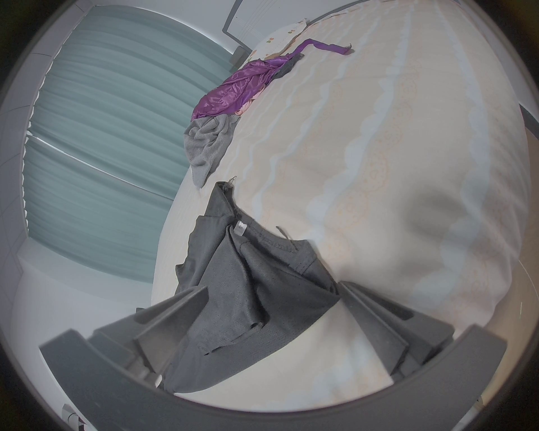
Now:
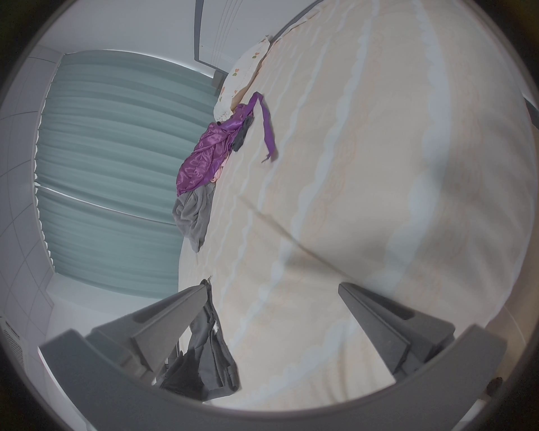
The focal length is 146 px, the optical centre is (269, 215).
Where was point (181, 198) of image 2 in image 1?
[198, 120]
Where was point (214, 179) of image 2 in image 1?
[239, 112]
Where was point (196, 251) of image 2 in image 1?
[200, 186]
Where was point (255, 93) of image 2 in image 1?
[305, 41]
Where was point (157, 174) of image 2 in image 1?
[154, 137]
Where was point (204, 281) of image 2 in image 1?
[224, 187]
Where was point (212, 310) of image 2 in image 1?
[240, 213]
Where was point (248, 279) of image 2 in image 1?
[349, 105]
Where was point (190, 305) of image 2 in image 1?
on the gripper
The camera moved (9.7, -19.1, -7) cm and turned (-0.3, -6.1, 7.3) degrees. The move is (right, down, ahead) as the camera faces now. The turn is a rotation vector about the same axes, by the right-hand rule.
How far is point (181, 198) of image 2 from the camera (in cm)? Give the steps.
In image 1: (198, 120)
Lens distortion: too large to triangulate
Depth by eye ≈ 43.8 cm
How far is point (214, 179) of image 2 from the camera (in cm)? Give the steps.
In image 1: (239, 112)
Lens distortion: too large to triangulate
Depth by eye ≈ 47.4 cm
